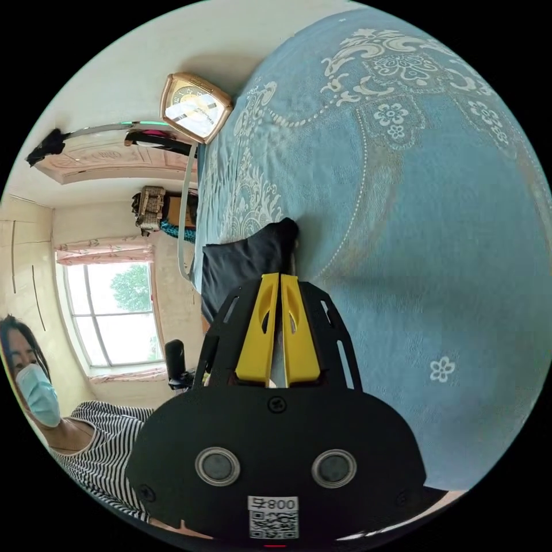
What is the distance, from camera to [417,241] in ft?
0.31

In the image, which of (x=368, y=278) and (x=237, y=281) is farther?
(x=237, y=281)

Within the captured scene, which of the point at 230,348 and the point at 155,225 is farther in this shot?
the point at 155,225

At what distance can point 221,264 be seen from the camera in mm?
361

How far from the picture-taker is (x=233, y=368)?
6.1 cm

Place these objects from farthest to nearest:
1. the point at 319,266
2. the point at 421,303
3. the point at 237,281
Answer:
the point at 237,281 → the point at 319,266 → the point at 421,303

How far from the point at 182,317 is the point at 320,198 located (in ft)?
11.26

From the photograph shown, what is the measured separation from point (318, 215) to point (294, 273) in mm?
80

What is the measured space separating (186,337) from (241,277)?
3.47m

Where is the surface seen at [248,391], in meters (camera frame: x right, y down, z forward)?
(-0.011, 0.038, 0.048)

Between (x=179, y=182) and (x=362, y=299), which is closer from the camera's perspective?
(x=362, y=299)

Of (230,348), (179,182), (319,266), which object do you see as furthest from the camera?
(179,182)

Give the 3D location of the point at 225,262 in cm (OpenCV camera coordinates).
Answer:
(-11.6, -4.3, 34.1)

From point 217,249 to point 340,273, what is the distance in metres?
0.31

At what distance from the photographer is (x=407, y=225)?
99 millimetres

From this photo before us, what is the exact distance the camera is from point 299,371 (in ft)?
0.20

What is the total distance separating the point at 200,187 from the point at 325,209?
847 mm

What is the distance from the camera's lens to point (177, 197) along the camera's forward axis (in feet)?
5.81

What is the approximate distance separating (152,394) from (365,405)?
4.38 metres

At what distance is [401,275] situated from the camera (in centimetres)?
10.8

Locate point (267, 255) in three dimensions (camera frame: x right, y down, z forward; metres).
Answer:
(-0.015, -0.037, 0.217)

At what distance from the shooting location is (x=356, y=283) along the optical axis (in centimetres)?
14.3

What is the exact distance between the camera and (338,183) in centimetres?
14.7
